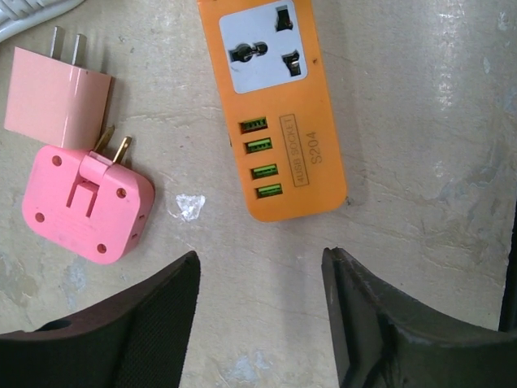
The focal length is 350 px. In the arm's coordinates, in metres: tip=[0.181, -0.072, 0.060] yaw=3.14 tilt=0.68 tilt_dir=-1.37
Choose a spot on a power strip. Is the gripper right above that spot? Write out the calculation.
Power strip: pixel (262, 38)
Going straight down, the gripper lands at: (285, 224)
Error right in the image ≈ -0.006 m
Error up in the image ≈ 0.092 m
Image right, in the arm's axes = (cos(yaw), sin(yaw)) = (cos(3.14), sin(3.14)) = (-1.000, 0.002)
Image up, in the arm's axes = (-sin(yaw), cos(yaw)) = (-0.002, -1.000)
Move = error right * image right + error up * image up = -0.006 * (-1.000, 0.002) + 0.092 * (-0.002, -1.000) = (0.006, -0.092) m
Goal = tip + move = (0.181, -0.072) + (0.006, -0.092) = (0.187, -0.164) m
Distance to move = sqrt(0.006^2 + (-0.092)^2) = 0.092 m
Lined up (within 0.02 m)? 0.092 >= 0.02, so no
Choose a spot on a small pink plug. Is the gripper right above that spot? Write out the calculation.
Small pink plug: pixel (87, 202)
Going straight down, the gripper lands at: (285, 224)
Error right in the image ≈ -0.108 m
Error up in the image ≈ 0.013 m
Image right, in the arm's axes = (cos(yaw), sin(yaw)) = (cos(3.14), sin(3.14)) = (-1.000, 0.002)
Image up, in the arm's axes = (-sin(yaw), cos(yaw)) = (-0.002, -1.000)
Move = error right * image right + error up * image up = -0.108 * (-1.000, 0.002) + 0.013 * (-0.002, -1.000) = (0.108, -0.013) m
Goal = tip + move = (0.181, -0.072) + (0.108, -0.013) = (0.289, -0.085) m
Distance to move = sqrt(0.108^2 + (-0.013)^2) = 0.109 m
Lined up (within 0.02 m)? 0.109 >= 0.02, so no
